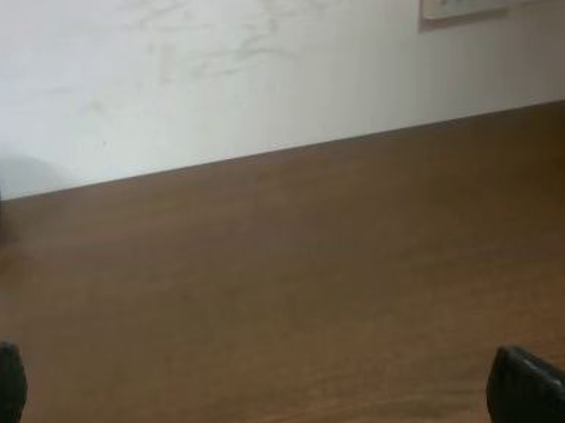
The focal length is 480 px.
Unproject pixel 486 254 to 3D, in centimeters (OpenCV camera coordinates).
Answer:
(17.0, 3.5, 41.2)

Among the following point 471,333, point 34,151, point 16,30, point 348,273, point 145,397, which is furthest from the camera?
point 34,151

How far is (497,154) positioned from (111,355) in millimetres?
476

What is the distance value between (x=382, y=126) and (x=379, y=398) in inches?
17.27

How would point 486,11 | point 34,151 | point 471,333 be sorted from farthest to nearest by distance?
point 486,11, point 34,151, point 471,333

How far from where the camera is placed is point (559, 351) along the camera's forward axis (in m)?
0.319

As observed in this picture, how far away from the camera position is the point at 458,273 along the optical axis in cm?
39.4

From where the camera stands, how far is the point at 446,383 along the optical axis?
0.996 ft

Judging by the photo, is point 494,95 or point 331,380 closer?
point 331,380

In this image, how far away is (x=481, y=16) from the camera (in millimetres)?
618

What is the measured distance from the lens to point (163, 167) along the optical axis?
2.032 feet

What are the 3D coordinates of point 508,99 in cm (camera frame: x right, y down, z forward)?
(31.8, -15.9, 68.7)

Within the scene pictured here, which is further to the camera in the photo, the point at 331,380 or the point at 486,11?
the point at 486,11

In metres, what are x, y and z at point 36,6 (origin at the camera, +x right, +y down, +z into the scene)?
(-0.269, -0.224, 0.496)

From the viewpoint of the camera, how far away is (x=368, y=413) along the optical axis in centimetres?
29.0

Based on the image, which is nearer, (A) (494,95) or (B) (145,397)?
(B) (145,397)

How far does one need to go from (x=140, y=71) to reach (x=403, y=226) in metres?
0.348

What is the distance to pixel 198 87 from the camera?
57.9 centimetres

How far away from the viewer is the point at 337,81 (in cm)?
61.6

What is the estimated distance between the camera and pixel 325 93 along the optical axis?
2.035ft

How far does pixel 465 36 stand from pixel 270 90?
0.264 m

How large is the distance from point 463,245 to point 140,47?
40.7 centimetres

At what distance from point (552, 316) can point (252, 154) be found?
1.313 ft
